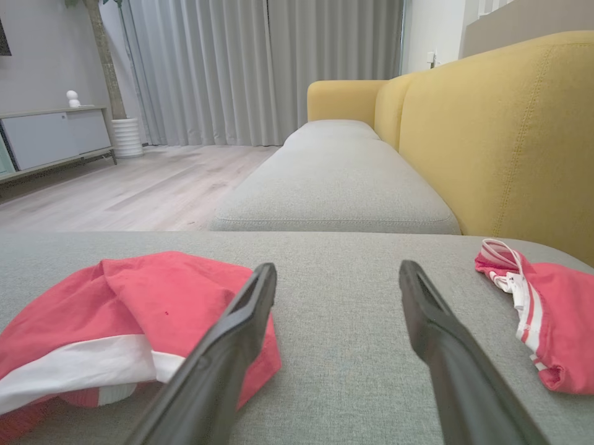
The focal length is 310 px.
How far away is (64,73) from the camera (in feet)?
9.161

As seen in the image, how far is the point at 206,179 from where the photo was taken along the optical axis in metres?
2.338

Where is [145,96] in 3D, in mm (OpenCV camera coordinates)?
(-1713, -1433, 3782)

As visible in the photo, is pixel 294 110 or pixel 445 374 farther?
pixel 294 110

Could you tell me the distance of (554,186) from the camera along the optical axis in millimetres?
496

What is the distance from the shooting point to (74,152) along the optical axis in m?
2.523

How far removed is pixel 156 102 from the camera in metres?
3.795

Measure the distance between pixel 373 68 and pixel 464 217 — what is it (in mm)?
3161

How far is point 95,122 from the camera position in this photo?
272.5cm

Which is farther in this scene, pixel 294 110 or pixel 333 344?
pixel 294 110

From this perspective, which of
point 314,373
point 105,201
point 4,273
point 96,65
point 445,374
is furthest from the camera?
point 96,65

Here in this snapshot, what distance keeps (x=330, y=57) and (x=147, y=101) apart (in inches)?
84.43

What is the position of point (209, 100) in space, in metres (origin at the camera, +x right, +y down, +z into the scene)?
(-0.972, -1.372, 3.689)

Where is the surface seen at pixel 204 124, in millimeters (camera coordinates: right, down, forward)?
(-1064, -1137, 3806)

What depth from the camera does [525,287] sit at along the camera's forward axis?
0.817 feet

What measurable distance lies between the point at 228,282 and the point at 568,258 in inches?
18.28

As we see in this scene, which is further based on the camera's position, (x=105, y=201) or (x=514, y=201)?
(x=105, y=201)

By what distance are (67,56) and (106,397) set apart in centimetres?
352.4

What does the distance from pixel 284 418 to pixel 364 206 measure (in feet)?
1.661

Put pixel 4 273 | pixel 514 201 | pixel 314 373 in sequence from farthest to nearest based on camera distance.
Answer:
pixel 514 201 > pixel 4 273 > pixel 314 373

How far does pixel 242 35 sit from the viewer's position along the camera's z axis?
3375mm

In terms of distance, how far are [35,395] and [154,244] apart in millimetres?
288

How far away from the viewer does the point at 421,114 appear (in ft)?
3.659
